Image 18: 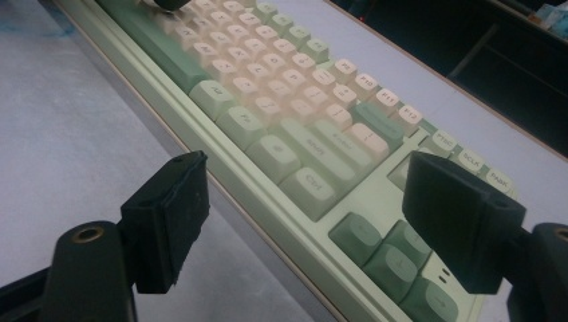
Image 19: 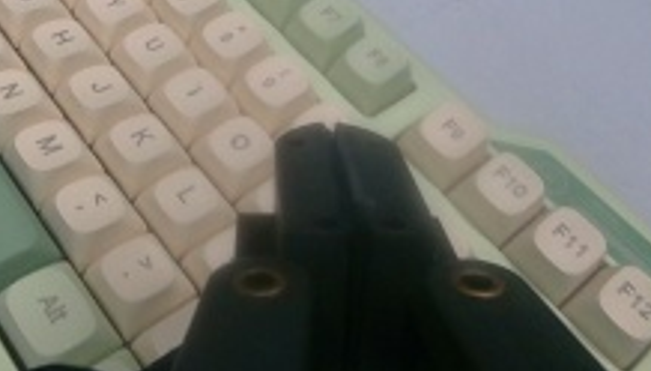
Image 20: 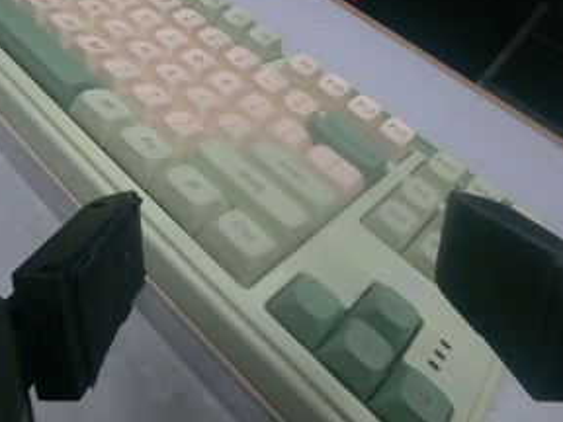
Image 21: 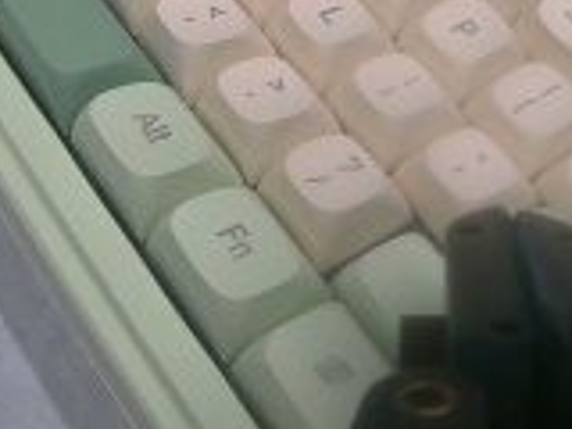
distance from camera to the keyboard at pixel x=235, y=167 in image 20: 15.1 centimeters
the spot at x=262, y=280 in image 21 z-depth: 10.8 centimeters
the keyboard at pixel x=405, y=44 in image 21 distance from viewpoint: 14.0 centimeters
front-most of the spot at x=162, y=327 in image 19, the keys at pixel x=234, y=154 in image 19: the spot at x=162, y=327 in image 19
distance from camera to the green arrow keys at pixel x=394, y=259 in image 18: 11.7 centimeters
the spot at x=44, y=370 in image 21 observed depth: 13.1 centimeters
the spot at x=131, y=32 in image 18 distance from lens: 17.2 centimeters
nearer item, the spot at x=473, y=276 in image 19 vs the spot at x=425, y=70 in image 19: the spot at x=473, y=276 in image 19
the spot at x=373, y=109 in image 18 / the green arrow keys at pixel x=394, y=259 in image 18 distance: 10.0 centimeters
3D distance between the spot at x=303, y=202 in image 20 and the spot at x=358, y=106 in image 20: 7.3 centimeters
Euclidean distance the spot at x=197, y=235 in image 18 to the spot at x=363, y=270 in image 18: 7.0 centimeters
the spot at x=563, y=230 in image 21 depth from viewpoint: 9.1 centimeters
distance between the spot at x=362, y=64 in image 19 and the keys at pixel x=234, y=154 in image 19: 4.5 centimeters
